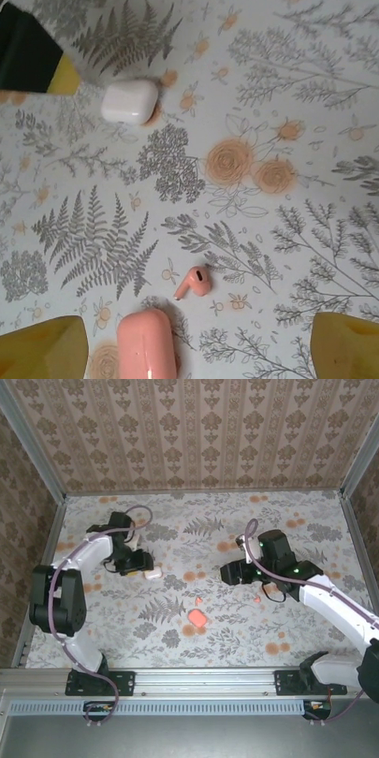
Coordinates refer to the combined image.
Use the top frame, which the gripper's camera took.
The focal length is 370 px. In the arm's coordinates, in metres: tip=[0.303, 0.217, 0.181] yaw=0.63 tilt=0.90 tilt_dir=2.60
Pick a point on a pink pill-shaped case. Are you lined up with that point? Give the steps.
Pink pill-shaped case: at (147, 352)
Going straight down, the gripper lands at: (314, 330)
Gap right in the picture ~ -0.114 m
Gap up in the picture ~ -0.012 m
Picture right, in the arm's axes = (cos(yaw), sin(yaw)) = (cos(0.63), sin(0.63)) = (0.808, 0.589)
Picture up, in the arm's axes = (-sin(yaw), cos(yaw)) = (-0.589, 0.808)
Move = gap right * picture right + gap up * picture up = -0.114 * (0.808, 0.589) + (-0.012) * (-0.589, 0.808) = (-0.085, -0.077) m
Goal = tip + move = (0.303, 0.217) + (-0.085, -0.077) = (0.218, 0.140) m
Distance to move = sqrt((-0.085)**2 + (-0.077)**2) = 0.115 m
Lined up (within 0.02 m)? 0.115 >= 0.02, so no
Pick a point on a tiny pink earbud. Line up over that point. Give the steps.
Tiny pink earbud: at (194, 281)
Going straight down, the gripper lands at: (314, 330)
Gap right in the picture ~ -0.079 m
Gap up in the picture ~ 0.036 m
Picture right, in the arm's axes = (cos(yaw), sin(yaw)) = (cos(0.63), sin(0.63)) = (0.808, 0.589)
Picture up, in the arm's axes = (-sin(yaw), cos(yaw)) = (-0.589, 0.808)
Move = gap right * picture right + gap up * picture up = -0.079 * (0.808, 0.589) + 0.036 * (-0.589, 0.808) = (-0.085, -0.017) m
Goal = tip + move = (0.303, 0.217) + (-0.085, -0.017) = (0.218, 0.200) m
Distance to move = sqrt((-0.085)**2 + (-0.017)**2) = 0.087 m
Lined up already (within 0.02 m)? 0.087 >= 0.02, so no
